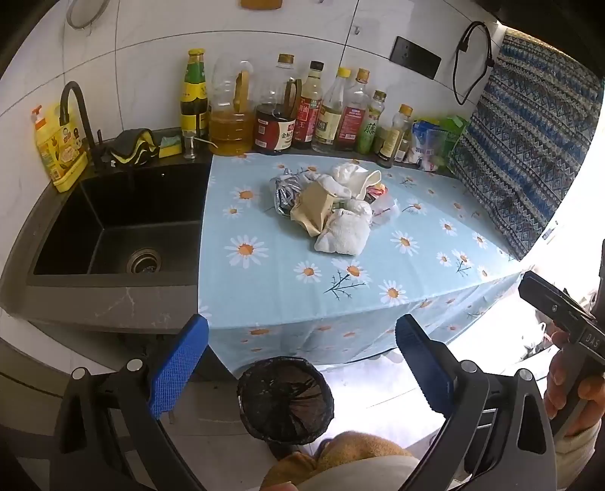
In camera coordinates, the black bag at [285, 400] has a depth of 61.7 cm.
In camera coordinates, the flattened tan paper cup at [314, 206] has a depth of 36.2 cm.
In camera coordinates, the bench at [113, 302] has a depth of 25.6 cm.
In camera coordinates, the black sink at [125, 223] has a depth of 54.0 cm.
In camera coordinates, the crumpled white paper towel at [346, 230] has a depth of 36.5 cm.
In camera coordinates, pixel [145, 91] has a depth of 39.1 cm.
